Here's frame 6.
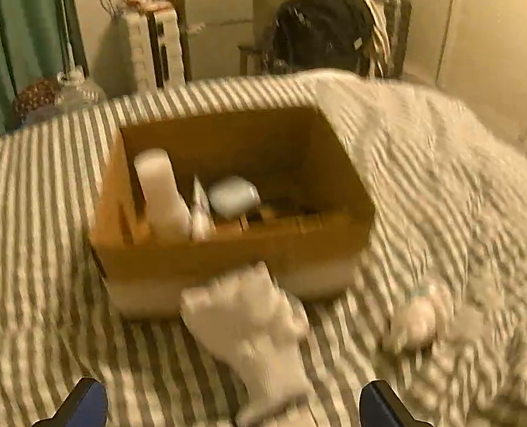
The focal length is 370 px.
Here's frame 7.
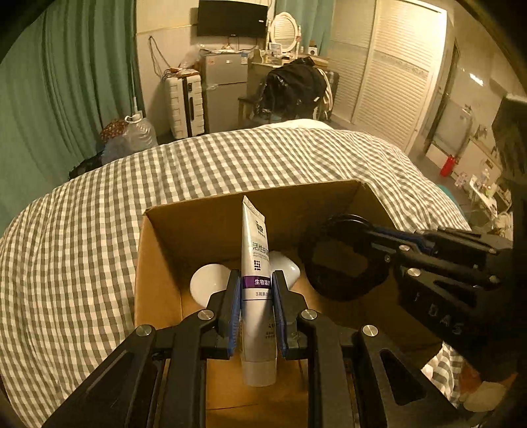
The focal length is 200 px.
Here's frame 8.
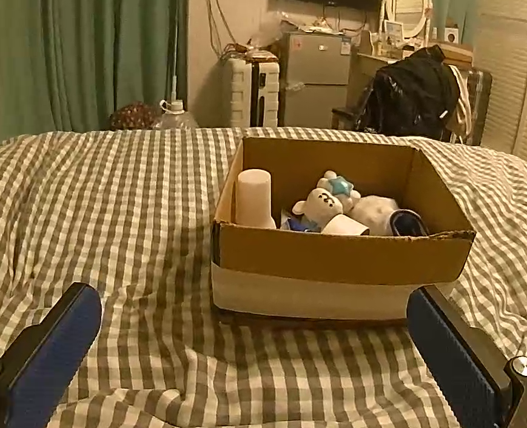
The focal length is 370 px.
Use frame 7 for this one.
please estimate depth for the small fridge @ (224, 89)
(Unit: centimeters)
Roughly 147.0 cm
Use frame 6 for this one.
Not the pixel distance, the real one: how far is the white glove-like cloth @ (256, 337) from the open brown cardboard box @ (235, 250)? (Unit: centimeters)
Roughly 6.3 cm
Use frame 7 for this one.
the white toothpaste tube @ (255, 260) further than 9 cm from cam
Yes
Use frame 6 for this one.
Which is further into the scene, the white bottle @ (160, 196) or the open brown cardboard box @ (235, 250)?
The white bottle
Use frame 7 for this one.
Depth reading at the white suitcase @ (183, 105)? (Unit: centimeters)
Roughly 137.0 cm
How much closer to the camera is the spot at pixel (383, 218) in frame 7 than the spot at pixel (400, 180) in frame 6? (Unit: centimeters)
31.3 cm
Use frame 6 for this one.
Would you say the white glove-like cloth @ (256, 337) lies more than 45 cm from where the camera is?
No
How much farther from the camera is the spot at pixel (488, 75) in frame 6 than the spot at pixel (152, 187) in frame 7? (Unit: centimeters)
172.2 cm
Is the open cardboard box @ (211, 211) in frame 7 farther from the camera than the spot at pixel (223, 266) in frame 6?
No
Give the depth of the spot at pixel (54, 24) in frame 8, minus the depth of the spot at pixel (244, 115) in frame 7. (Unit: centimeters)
32.6 cm
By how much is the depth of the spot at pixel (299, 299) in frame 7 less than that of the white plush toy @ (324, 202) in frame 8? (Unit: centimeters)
30.8 cm
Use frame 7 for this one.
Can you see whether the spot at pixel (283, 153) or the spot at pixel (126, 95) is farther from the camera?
The spot at pixel (126, 95)
